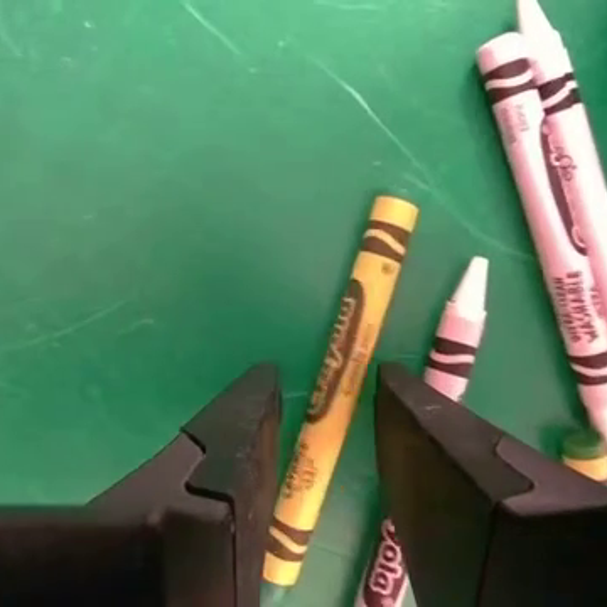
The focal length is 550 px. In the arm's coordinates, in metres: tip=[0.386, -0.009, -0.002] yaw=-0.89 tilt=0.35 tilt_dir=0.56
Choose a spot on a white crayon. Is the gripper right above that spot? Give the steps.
White crayon: pixel (501, 56)
Going straight down, the gripper lands at: (334, 395)
Offset right in the picture ≈ 0.032 m
Offset up in the picture ≈ 0.067 m
Picture right, in the arm's axes = (cos(yaw), sin(yaw)) = (cos(-0.89), sin(-0.89)) = (0.629, -0.777)
Picture up, in the arm's axes = (-sin(yaw), cos(yaw)) = (0.777, 0.629)
Move = offset right × picture right + offset up × picture up = 0.032 × (0.629, -0.777) + 0.067 × (0.777, 0.629) = (0.072, 0.017) m
Target = tip + move = (0.386, -0.009) + (0.072, 0.017) = (0.458, 0.008) m
Length of the move = √(0.072² + 0.017²) = 0.074 m
Lined up (within 0.02 m)? 0.074 ≥ 0.02, so no
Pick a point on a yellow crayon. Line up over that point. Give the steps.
Yellow crayon: pixel (375, 275)
Going straight down, the gripper lands at: (334, 395)
Offset right in the picture ≈ 0.007 m
Offset up in the picture ≈ 0.024 m
Picture right, in the arm's axes = (cos(yaw), sin(yaw)) = (cos(-0.89), sin(-0.89)) = (0.629, -0.777)
Picture up, in the arm's axes = (-sin(yaw), cos(yaw)) = (0.777, 0.629)
Move = offset right × picture right + offset up × picture up = 0.007 × (0.629, -0.777) + 0.024 × (0.777, 0.629) = (0.023, 0.010) m
Target = tip + move = (0.386, -0.009) + (0.023, 0.010) = (0.409, 0.001) m
Length of the move = √(0.023² + 0.010²) = 0.025 m
Lined up to begin with (within 0.02 m)? 0.025 ≥ 0.02, so no
